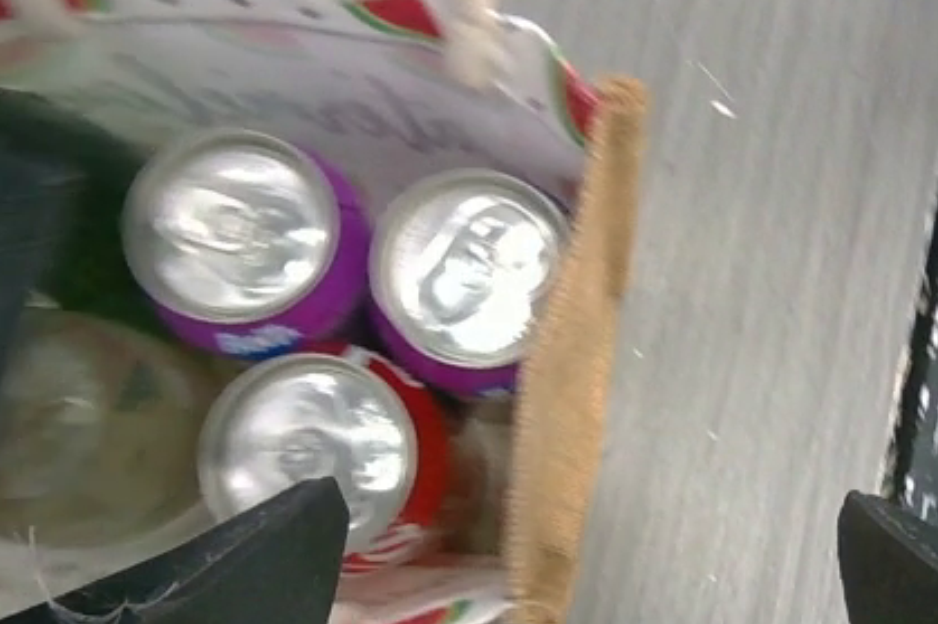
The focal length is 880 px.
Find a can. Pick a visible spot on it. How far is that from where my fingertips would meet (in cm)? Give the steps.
Where the fingertips would meet: at (587, 503), depth: about 14.9 cm
Can: at (247, 231), depth: about 23.2 cm
Ahead = object depth - fingertip depth = 23.2 - 14.9 = 8.3 cm
Right of the fingertips: about -9.2 cm
Down from the fingertips: about -6.3 cm
Total distance = sqrt(ahead^2 + right^2 + down^2) = sqrt(8.3^2 + (-9.2)^2 + (-6.3)^2) = 13.9 cm
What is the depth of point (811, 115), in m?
0.37
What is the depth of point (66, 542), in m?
0.23
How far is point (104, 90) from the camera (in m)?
0.25
